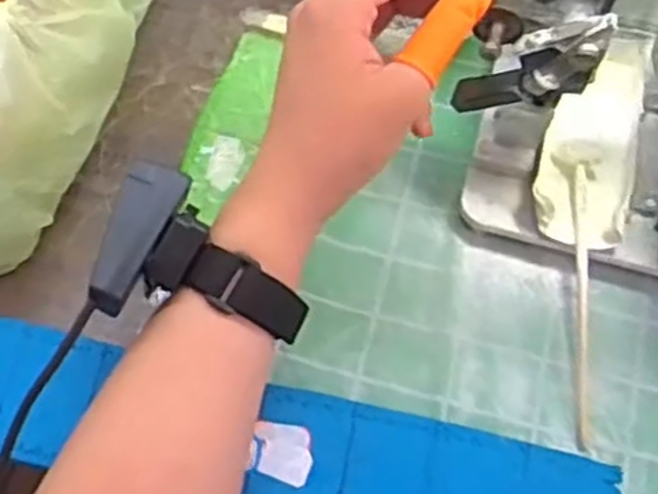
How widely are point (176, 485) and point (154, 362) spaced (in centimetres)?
5.2

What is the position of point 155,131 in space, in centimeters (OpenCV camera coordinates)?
(-10.8, -7.1, 53.6)

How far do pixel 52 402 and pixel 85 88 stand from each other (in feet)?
0.590

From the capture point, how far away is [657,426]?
18.65 inches

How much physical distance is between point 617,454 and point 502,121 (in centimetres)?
19.0

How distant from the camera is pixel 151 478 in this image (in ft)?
1.171

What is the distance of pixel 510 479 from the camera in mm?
427

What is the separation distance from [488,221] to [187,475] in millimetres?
229

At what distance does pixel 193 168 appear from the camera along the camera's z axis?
0.513 meters

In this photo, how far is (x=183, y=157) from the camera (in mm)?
519

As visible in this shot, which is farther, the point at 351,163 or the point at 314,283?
the point at 314,283

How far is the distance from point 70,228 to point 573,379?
0.291 metres

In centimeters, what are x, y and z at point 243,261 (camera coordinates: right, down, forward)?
(-4.0, 0.7, 39.3)

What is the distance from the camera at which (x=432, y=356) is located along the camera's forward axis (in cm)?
48.2

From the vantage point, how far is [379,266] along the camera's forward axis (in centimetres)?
51.0

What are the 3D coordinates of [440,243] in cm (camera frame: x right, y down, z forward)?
(6.1, -0.1, 51.5)

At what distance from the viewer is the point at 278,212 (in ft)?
1.316

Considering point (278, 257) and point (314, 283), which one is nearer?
point (278, 257)

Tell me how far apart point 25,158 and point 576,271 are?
0.999 ft

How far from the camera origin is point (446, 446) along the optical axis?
43.2 cm
